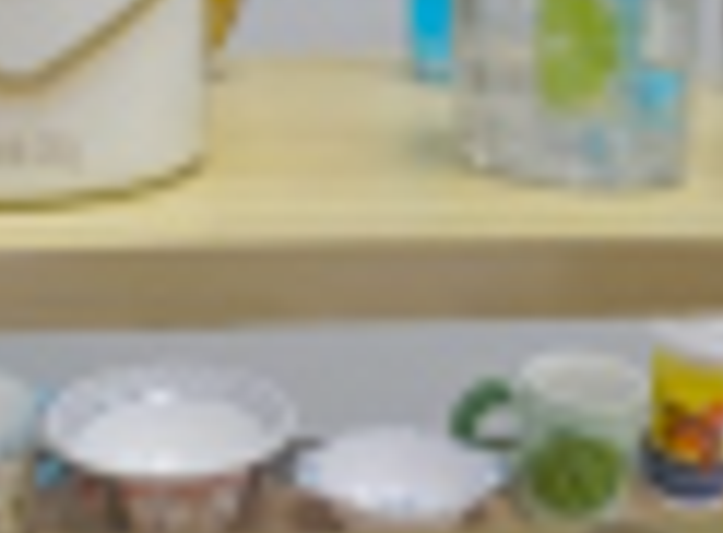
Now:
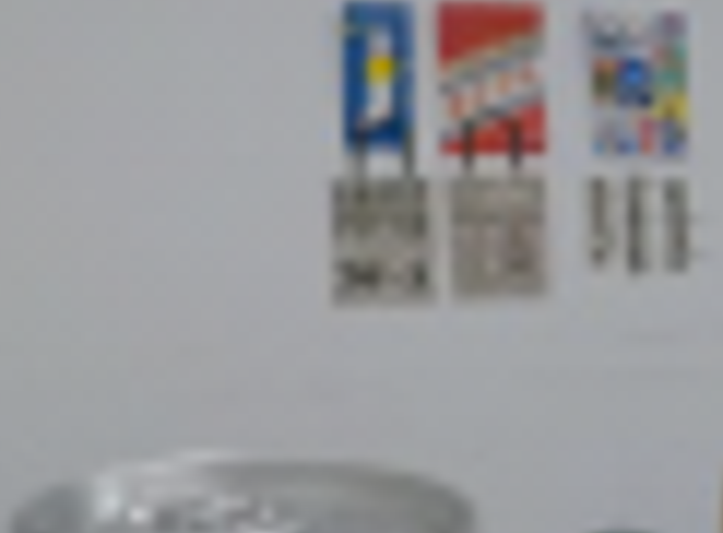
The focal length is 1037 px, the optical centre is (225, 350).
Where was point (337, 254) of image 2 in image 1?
out of view
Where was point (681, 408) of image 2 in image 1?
hidden
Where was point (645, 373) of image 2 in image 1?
hidden
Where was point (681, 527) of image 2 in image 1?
hidden
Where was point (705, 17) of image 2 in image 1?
out of view
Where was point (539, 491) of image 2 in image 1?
hidden
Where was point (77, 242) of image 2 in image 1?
out of view
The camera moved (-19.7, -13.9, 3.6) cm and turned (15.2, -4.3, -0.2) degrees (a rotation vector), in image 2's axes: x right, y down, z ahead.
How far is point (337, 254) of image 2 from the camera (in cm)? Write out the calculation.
Match in image 1: out of view, so can't triangulate
Estimated depth ≈ 189.8 cm
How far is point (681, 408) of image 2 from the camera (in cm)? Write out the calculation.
Match in image 1: hidden, so can't triangulate
Estimated depth ≈ 189.8 cm
